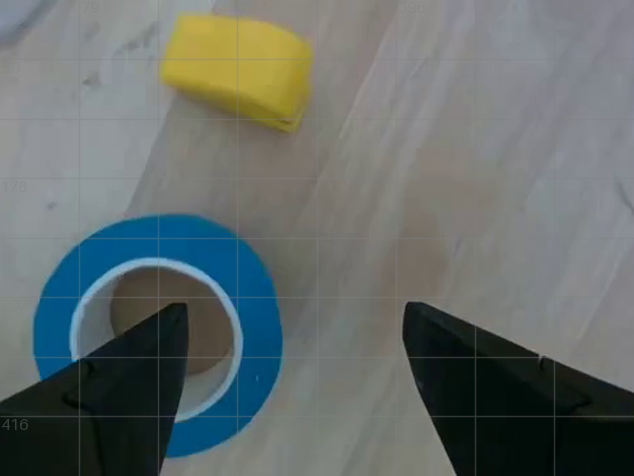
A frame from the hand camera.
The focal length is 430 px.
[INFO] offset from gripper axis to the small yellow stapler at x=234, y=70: Left by 1.5cm, up by 5.9cm.
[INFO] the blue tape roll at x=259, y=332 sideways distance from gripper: Left by 0.9cm.
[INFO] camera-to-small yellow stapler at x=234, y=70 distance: 9.4cm.
